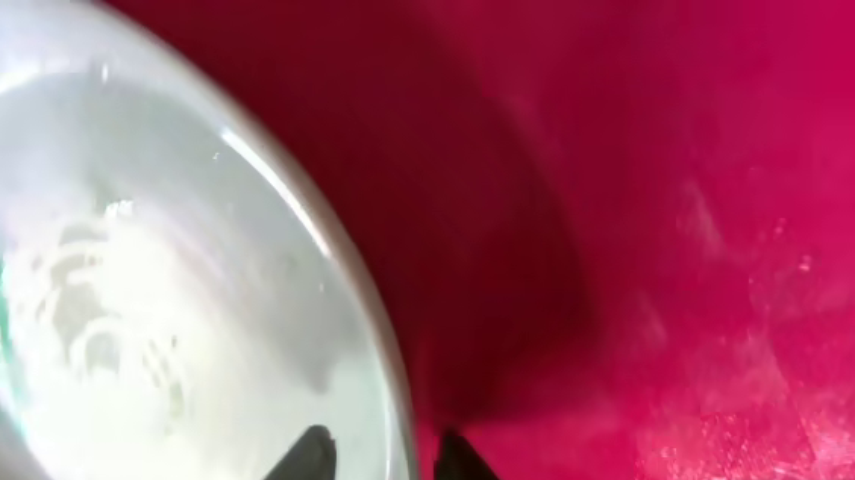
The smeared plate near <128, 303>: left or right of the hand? left
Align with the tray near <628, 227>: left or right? right
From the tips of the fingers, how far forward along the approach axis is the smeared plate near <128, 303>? 4.0 centimetres
